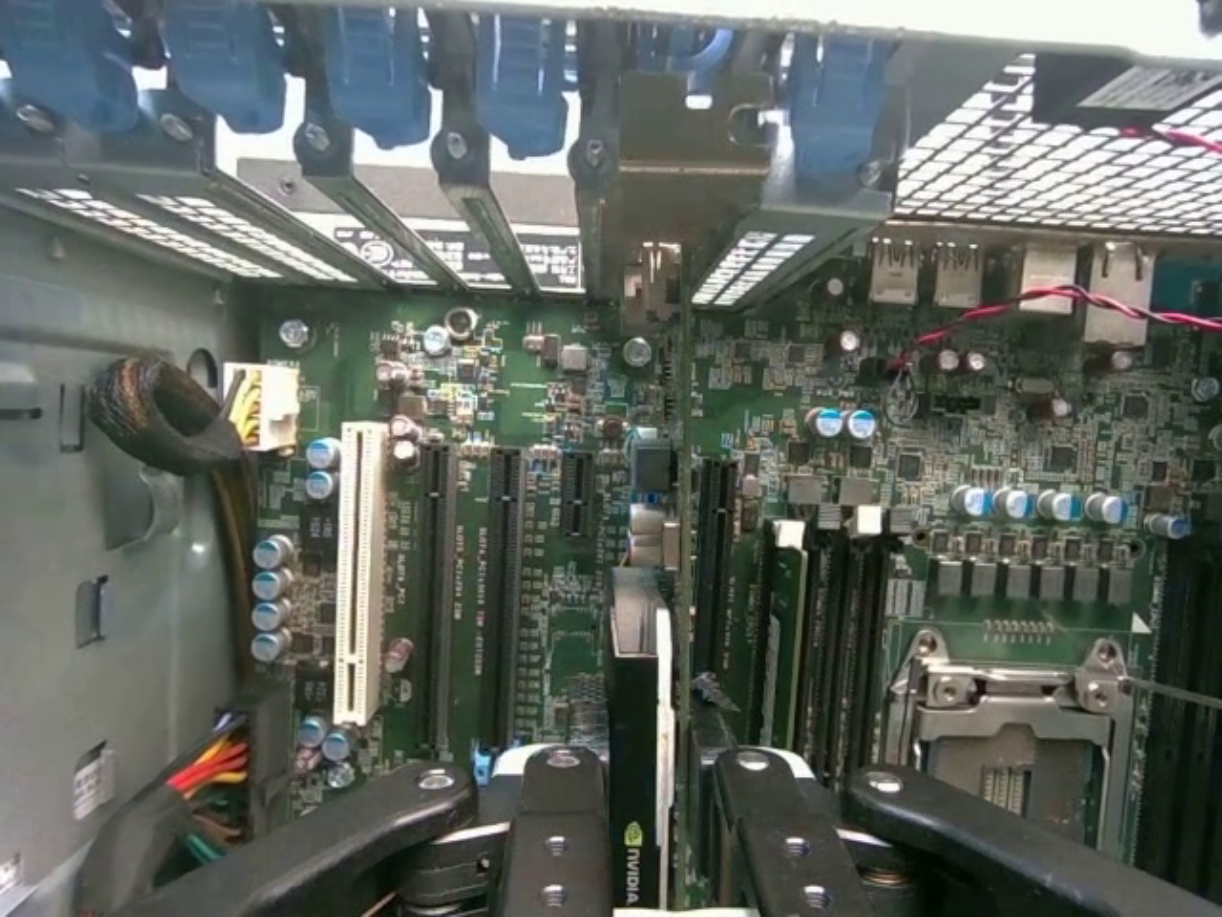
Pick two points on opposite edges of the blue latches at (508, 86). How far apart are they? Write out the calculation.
Actual size ≈ 1.1 cm
Opposite edges: (478, 86), (564, 86)
Size in the image = 564 - 478 = 86 px
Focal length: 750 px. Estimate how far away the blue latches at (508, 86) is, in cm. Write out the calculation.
Depth = focal length · actual size / size in the image = 750 · 1.1 / 86 = 9.6 cm
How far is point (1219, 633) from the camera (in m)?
0.226
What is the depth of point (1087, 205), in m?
0.166
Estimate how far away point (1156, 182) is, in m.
0.147
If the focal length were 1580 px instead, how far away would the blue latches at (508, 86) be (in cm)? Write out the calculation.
Depth = focal length · actual size / size in the image = 1580 · 1.1 / 86 = 20.2 cm
